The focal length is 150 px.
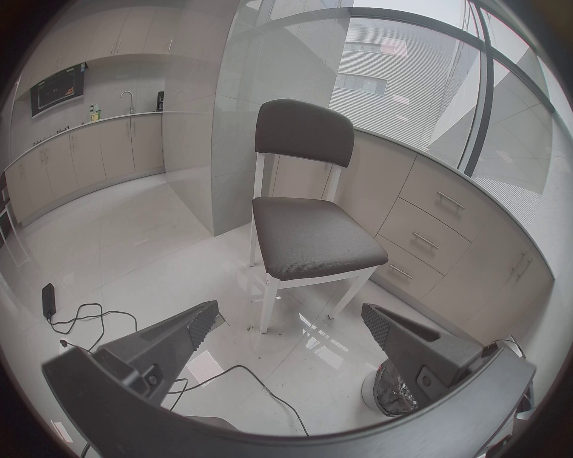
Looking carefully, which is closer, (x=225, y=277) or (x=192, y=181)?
(x=225, y=277)

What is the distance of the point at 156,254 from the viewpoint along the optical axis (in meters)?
0.727

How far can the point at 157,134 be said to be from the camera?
4.243 feet

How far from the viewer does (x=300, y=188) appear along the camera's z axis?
0.971 m

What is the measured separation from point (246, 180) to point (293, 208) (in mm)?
542

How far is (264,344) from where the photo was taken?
20.61 inches

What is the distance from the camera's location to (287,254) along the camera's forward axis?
1.106ft

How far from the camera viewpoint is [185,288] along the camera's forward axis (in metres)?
0.631

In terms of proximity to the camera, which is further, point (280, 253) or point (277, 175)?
point (277, 175)

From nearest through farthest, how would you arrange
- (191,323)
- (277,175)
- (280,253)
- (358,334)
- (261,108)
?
1. (191,323)
2. (280,253)
3. (261,108)
4. (358,334)
5. (277,175)

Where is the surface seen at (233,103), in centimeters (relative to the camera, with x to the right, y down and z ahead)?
(-25.5, -60.0, 59.3)

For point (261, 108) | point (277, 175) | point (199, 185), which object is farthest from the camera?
point (277, 175)

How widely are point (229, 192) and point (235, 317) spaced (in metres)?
0.675

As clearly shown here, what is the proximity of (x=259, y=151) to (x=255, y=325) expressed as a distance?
68.3cm

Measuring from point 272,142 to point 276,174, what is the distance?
1.907ft

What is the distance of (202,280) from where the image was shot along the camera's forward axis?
2.269ft

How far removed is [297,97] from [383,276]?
126.9 cm

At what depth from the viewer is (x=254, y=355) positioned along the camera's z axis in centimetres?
48.2

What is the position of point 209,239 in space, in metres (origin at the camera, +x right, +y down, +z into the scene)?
(-0.495, 0.069, 0.931)

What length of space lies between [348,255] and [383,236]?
0.516m

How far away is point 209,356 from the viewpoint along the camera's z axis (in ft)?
1.424

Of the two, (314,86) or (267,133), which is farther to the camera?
(314,86)

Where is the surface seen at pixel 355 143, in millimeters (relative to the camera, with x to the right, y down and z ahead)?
(345, -426, 677)
